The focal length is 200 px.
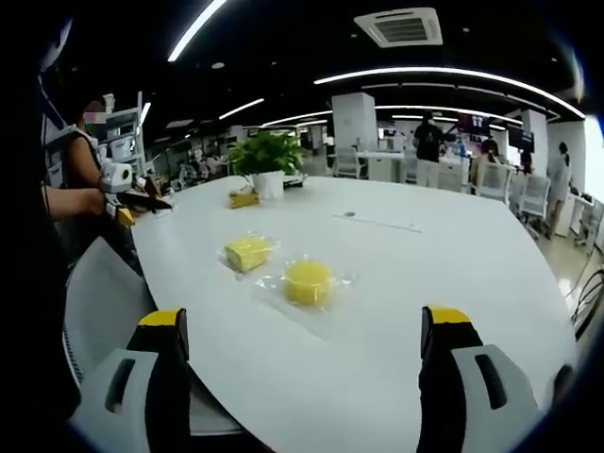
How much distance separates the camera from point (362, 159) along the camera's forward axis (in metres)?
3.323

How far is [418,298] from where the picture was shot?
0.275 meters

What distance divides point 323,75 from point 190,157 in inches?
172.11

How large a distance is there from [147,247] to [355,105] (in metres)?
5.830

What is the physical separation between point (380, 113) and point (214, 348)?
6.538 metres

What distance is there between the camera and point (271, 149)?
2.735ft

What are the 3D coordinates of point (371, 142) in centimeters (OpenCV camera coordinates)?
(192.1, -227.3, 510.7)

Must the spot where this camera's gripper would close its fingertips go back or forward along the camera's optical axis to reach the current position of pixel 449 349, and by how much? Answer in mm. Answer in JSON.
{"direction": "back", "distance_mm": 73}

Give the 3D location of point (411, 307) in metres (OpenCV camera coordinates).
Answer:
(0.171, 0.133, 0.262)

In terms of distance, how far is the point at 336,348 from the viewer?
0.220 m

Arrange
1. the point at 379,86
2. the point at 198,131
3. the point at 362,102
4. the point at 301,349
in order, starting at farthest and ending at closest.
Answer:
the point at 198,131 → the point at 362,102 → the point at 379,86 → the point at 301,349

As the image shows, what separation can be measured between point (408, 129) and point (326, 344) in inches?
249.82

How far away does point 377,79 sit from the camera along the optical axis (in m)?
3.928

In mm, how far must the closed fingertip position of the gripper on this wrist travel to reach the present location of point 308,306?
191

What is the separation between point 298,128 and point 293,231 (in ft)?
18.604

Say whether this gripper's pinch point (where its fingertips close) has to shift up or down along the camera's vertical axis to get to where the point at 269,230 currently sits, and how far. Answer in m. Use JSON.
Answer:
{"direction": "up", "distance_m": 0.033}

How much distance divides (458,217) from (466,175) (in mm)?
2902

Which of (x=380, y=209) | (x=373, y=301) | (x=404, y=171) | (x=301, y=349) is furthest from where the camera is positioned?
(x=404, y=171)

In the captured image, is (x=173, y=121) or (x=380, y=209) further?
(x=173, y=121)

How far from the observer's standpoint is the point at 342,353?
211mm

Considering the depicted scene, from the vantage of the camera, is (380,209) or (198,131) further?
(198,131)

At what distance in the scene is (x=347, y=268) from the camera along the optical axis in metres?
0.384

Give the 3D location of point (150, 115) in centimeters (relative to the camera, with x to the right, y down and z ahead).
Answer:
(-409.5, -288.4, 357.3)

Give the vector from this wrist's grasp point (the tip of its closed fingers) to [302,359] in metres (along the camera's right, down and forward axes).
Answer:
(-0.013, 0.116, 0.082)

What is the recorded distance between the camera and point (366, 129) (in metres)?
4.913

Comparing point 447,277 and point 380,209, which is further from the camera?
point 380,209

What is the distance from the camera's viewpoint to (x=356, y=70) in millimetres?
3065
